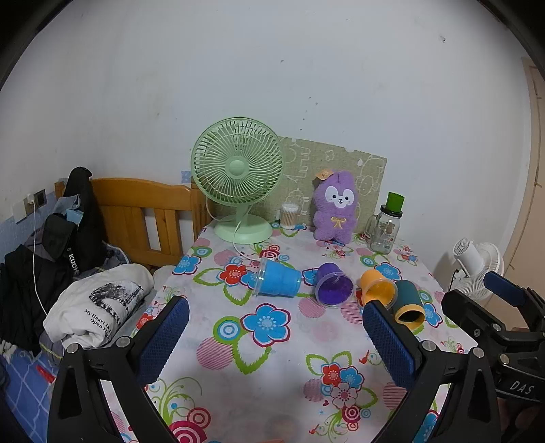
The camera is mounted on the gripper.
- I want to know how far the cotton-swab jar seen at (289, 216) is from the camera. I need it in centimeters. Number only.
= 66
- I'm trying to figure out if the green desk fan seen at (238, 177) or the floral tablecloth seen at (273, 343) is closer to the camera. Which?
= floral tablecloth
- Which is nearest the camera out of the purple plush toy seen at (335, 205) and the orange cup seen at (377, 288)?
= orange cup
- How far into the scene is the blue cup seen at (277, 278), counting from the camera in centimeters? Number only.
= 37
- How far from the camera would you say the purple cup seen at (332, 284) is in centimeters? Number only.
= 41
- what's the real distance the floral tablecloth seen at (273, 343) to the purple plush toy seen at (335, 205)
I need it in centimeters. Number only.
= 43
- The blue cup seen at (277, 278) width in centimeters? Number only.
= 8
